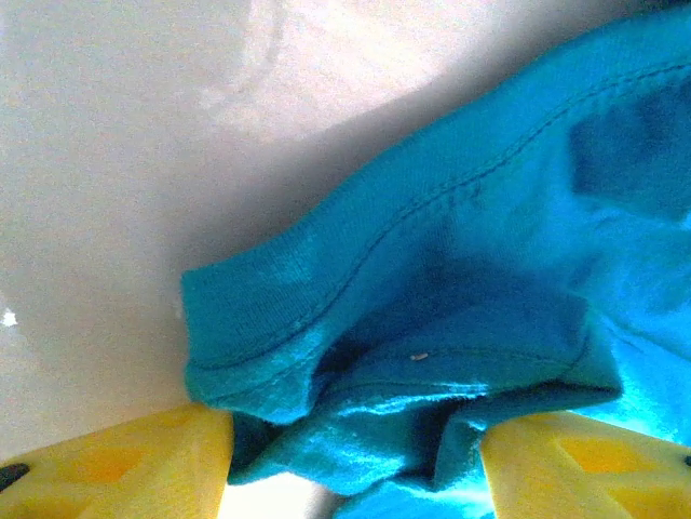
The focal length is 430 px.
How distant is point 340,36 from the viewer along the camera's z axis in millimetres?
68

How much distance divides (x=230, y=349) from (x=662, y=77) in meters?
0.103

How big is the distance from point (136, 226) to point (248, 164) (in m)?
0.021

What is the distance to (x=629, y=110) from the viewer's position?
3.51 inches

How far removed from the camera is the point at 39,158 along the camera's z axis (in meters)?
0.060

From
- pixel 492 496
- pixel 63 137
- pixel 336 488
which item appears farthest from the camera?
pixel 336 488

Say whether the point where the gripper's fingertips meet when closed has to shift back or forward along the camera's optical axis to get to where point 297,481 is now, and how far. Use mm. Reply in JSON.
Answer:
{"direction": "forward", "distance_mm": 24}

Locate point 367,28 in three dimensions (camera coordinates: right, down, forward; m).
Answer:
(0.004, -0.038, 0.069)

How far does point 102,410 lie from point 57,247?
3.6cm

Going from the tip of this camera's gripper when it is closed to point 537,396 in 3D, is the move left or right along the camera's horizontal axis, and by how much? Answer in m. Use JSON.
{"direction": "right", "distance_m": 0.033}

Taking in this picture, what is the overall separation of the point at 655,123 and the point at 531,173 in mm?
29

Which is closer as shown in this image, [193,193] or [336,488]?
[193,193]

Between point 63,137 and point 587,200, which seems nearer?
point 63,137

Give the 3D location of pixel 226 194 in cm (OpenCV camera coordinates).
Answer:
(-2.1, -1.1, 7.3)

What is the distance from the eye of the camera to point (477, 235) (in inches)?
3.52

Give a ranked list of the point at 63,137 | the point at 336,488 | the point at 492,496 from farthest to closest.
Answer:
the point at 336,488
the point at 492,496
the point at 63,137

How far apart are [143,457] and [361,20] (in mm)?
79

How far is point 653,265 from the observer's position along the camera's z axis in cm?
10.9

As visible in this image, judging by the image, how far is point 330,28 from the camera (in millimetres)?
67

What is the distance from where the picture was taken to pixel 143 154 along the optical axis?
6.5 cm

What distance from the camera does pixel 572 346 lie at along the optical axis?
3.06 inches

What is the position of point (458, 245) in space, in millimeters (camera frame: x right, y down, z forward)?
(24, -3, 89)

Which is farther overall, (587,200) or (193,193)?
(587,200)

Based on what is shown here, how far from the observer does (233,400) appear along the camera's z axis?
3.14 inches

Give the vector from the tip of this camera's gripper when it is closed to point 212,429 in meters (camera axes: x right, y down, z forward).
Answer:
(-0.028, -0.002, -0.011)

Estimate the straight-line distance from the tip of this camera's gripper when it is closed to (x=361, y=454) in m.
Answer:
0.010

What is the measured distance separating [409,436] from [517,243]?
0.050 m
